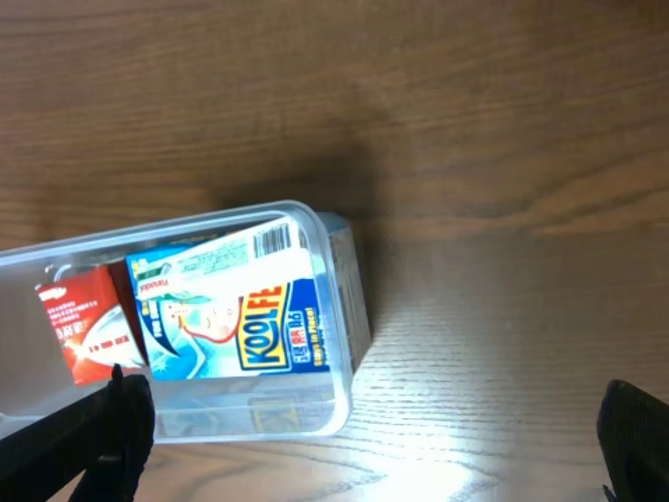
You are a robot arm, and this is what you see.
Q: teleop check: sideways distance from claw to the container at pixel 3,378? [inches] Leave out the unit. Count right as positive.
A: -11.8
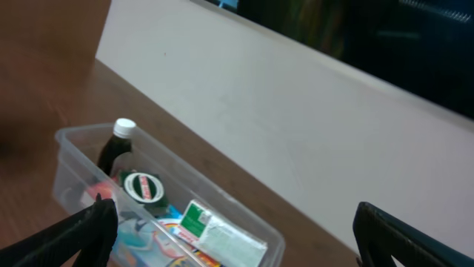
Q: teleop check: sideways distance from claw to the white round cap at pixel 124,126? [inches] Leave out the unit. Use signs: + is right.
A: -6.6
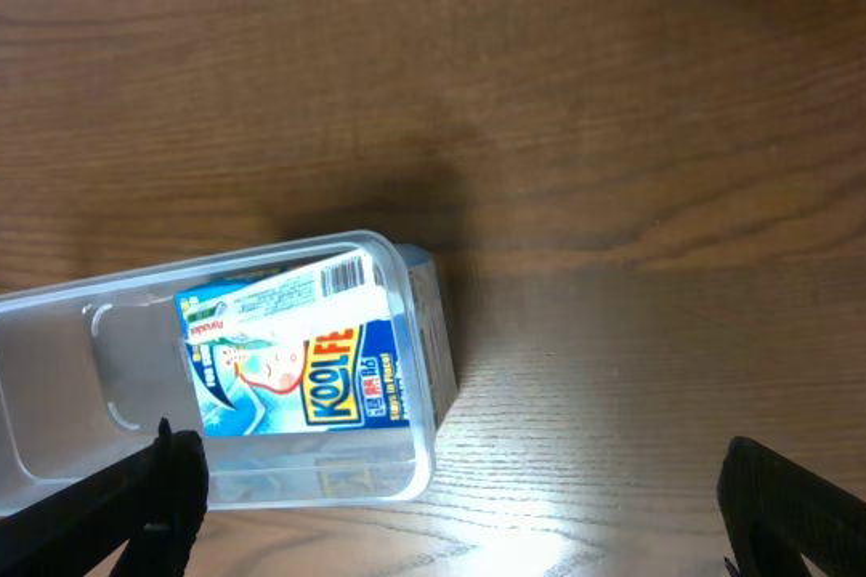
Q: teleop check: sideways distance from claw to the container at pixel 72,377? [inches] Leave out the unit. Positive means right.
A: -12.0
